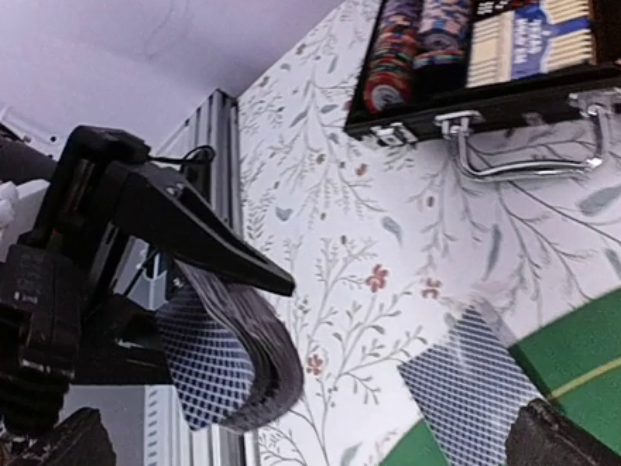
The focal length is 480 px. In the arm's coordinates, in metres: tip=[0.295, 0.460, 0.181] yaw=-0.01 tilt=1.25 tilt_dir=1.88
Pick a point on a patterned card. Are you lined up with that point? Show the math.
Patterned card: at (469, 389)
Where the gripper would land if lowered straight down: (549, 455)
Offset right in the image ≈ -0.036 m
Offset up in the image ≈ 0.046 m
Image right, in the arm's axes = (cos(yaw), sin(yaw)) = (cos(-0.01), sin(-0.01)) = (1.000, -0.010)
Image up, in the arm's axes = (-sin(yaw), cos(yaw)) = (0.010, 1.000)
Move = offset right × image right + offset up × image up = -0.036 × (1.000, -0.010) + 0.046 × (0.010, 1.000) = (-0.036, 0.046) m
Goal = tip + move = (0.295, 0.460) + (-0.036, 0.046) = (0.259, 0.506) m
Distance to move = √((-0.036)² + 0.046²) = 0.058 m
Lined up (within 0.02 m)? 0.058 ≥ 0.02, so no
